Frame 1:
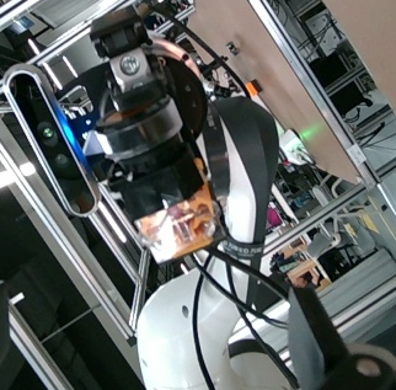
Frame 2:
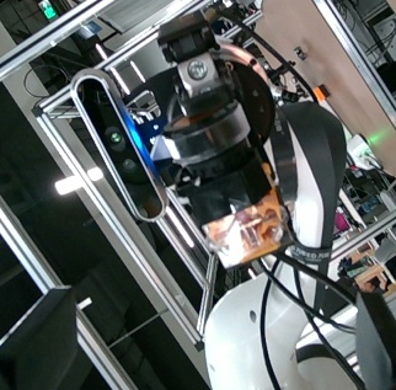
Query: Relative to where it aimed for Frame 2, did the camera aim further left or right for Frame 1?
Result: right
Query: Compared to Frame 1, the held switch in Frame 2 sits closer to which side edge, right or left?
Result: right
